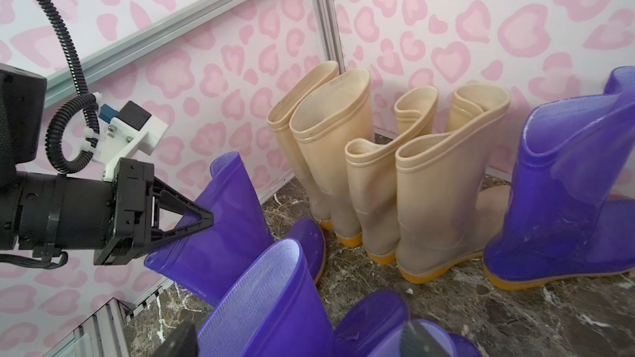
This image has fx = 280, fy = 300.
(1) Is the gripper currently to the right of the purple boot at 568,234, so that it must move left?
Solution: no
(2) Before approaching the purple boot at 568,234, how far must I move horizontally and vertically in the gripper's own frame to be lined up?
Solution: Move 32.4 cm right and 12.3 cm down.
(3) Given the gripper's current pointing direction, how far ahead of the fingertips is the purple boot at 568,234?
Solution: I'd say 21.4 cm.
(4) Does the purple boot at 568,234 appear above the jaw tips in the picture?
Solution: Yes.
